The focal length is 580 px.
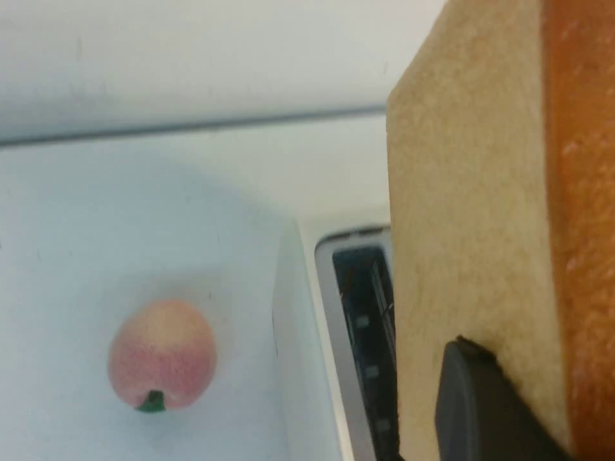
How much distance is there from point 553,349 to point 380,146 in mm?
461

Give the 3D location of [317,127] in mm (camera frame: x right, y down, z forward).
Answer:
(9, -96, 540)

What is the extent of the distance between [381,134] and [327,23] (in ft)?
0.381

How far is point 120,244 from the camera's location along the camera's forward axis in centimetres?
48.5

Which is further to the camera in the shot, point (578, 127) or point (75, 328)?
point (75, 328)

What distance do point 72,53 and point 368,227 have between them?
0.981 ft

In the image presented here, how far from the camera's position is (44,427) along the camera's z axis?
42.1cm

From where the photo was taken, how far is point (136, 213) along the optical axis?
0.497 meters

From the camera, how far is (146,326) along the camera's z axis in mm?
400

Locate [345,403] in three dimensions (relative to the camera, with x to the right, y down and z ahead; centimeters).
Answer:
(1.9, 8.5, 28.4)

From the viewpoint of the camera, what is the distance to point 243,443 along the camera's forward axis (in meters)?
0.428

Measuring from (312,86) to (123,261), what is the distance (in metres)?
0.232

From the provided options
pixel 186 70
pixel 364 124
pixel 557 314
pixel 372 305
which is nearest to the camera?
pixel 557 314

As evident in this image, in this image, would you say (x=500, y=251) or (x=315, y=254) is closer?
(x=500, y=251)

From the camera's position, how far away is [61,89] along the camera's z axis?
1.632 feet

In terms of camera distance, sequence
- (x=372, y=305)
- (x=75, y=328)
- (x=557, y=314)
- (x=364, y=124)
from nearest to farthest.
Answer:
1. (x=557, y=314)
2. (x=372, y=305)
3. (x=75, y=328)
4. (x=364, y=124)

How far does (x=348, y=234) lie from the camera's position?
1.052 ft

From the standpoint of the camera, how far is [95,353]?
0.446 m

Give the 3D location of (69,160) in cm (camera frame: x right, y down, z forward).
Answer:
(-21.3, -6.3, 51.2)

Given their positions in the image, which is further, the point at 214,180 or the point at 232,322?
the point at 214,180

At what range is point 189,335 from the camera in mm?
408

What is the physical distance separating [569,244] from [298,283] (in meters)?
0.255

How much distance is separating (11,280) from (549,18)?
474 millimetres
